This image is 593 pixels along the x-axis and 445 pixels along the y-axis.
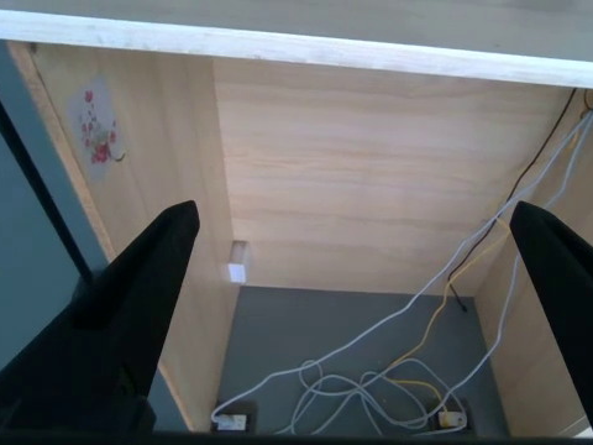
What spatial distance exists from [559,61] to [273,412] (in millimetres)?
1136

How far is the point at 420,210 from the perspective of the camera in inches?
43.89

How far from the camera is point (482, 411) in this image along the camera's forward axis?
1.153m

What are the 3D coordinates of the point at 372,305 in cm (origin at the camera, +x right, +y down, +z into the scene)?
(25.3, 27.7, 134.9)

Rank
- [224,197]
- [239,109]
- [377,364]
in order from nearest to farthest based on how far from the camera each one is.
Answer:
[239,109]
[224,197]
[377,364]

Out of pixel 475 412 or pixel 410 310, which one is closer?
pixel 475 412

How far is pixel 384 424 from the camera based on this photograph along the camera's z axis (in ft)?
3.680

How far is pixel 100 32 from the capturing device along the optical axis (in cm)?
21.6

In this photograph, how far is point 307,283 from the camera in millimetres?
1369

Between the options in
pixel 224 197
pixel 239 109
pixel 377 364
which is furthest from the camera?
pixel 377 364

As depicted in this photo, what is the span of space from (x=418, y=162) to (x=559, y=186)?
33.1 cm

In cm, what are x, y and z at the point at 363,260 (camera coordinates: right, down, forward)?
(21.2, 12.0, 127.6)

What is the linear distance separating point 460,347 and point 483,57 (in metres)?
1.226

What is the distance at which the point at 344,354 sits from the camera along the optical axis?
1248 millimetres

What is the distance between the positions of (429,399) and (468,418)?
11.9cm

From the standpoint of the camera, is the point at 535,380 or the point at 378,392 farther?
the point at 378,392

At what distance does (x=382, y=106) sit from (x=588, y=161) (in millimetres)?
456

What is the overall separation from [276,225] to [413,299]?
53.3cm

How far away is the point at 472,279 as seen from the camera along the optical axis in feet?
4.284

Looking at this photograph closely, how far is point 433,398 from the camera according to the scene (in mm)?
1162

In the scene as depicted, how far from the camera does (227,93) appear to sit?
0.905m

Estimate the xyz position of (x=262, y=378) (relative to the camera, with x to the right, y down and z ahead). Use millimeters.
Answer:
(-92, 452, 1206)

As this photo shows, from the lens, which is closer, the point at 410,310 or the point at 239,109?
the point at 239,109
